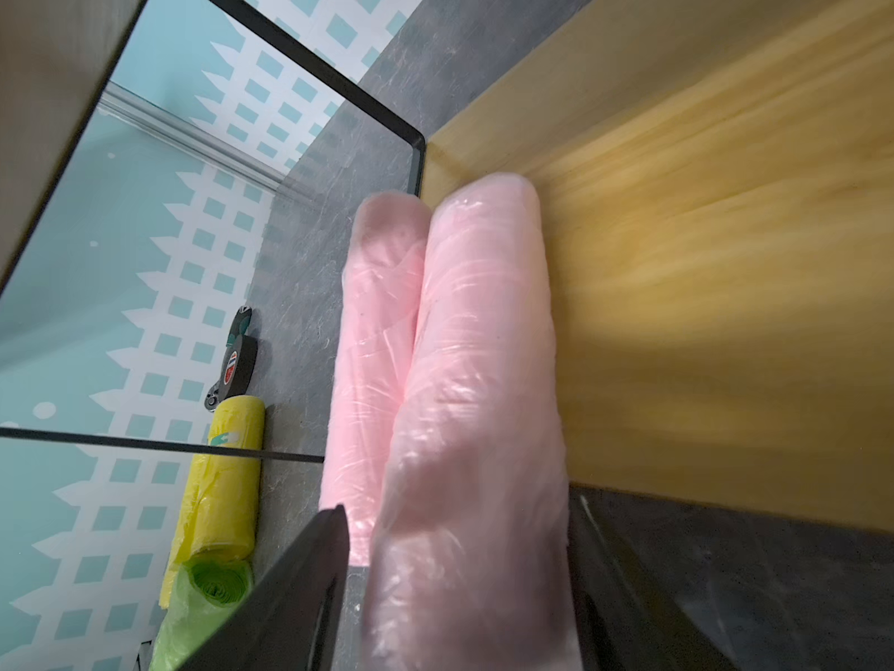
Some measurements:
What's the hand-relative offset to the crinkly pale pink roll near column 475, row 407? Measure in cm.
0.5cm right, 2.9cm up and 1.3cm forward
